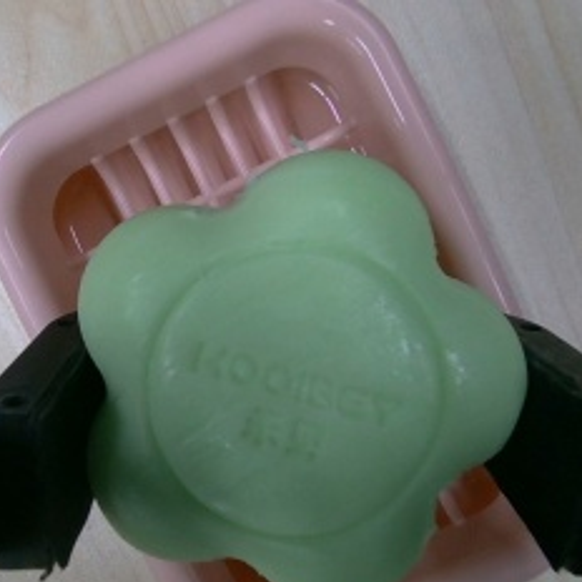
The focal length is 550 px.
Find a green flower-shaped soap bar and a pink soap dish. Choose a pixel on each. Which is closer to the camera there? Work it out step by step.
Green flower-shaped soap bar: pixel (312, 367), depth: about 6.7 cm
Pink soap dish: pixel (282, 81), depth: about 11.2 cm
Compare the depths: 6.7 < 11.2
Closer to the camera: green flower-shaped soap bar
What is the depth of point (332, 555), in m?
0.070
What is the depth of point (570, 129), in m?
0.127
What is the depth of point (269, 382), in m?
0.067
